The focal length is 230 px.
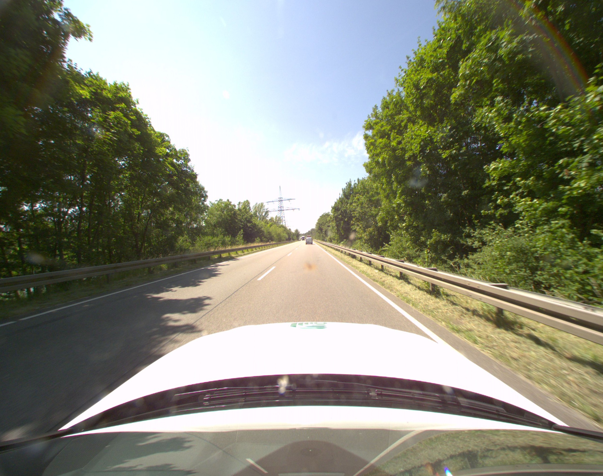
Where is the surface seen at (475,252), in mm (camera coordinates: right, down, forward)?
(6549, 610, 8692)

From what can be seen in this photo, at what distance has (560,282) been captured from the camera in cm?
543

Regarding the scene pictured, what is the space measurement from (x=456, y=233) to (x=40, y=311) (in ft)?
45.8

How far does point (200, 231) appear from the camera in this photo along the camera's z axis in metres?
29.7

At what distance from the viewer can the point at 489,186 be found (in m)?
9.90

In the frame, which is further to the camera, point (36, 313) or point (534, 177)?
point (534, 177)

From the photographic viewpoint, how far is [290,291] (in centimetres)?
660

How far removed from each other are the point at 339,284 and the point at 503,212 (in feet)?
22.8

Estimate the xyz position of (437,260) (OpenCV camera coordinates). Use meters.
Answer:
(6.74, 1.18, 11.50)

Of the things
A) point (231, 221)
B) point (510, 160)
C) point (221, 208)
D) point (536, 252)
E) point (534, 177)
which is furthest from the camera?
point (231, 221)

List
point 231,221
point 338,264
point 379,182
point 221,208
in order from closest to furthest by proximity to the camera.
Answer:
point 338,264 → point 379,182 → point 221,208 → point 231,221

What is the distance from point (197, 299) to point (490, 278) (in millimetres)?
9227

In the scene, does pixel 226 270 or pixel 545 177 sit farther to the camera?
pixel 226 270

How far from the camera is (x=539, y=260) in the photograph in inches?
235

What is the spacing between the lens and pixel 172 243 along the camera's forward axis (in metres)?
17.8

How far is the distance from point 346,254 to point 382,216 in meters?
5.14

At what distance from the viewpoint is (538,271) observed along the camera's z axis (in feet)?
19.8

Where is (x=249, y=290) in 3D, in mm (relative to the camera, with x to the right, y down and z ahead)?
(-1648, 1558, 6590)

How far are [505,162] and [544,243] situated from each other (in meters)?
3.37

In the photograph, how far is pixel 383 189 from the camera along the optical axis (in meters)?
16.1

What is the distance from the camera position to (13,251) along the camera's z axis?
7.73 metres

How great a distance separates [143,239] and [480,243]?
21.6 metres

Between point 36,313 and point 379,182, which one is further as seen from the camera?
point 379,182
